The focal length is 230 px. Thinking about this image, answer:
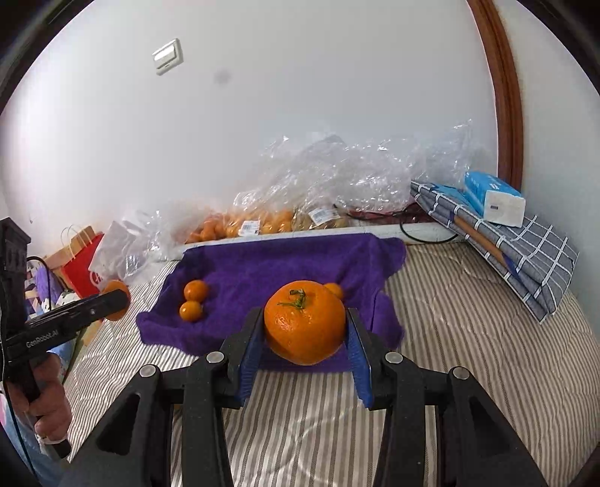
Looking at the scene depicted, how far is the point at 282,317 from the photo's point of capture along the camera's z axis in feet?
0.325

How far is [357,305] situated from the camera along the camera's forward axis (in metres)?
0.274

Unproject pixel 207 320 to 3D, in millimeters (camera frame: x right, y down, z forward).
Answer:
(-141, 96, 308)

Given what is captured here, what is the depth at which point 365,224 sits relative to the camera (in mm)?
423

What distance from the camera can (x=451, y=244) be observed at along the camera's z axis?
33.9 cm

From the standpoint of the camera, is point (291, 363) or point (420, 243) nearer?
point (291, 363)

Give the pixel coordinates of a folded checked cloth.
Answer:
[525, 254]

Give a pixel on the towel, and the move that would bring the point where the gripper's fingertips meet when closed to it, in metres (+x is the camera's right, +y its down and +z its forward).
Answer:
[284, 258], offset (-0.035, -0.030, 0.264)

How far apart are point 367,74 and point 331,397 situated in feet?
1.835

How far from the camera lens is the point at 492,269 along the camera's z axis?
27.0 centimetres

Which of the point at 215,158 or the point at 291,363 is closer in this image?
the point at 291,363

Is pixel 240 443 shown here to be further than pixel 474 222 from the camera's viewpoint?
No

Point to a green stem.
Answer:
(300, 302)

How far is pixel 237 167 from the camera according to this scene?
0.519m

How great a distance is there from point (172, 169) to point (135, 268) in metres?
0.309

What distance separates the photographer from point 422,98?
1.220ft

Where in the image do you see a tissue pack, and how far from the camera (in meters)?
(494, 198), 0.274 meters

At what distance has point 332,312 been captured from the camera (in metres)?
0.102

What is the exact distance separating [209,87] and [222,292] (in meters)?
0.473

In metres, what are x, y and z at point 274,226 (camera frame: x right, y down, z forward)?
(-0.060, -0.056, 0.459)

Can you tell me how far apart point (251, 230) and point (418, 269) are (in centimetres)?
33.8
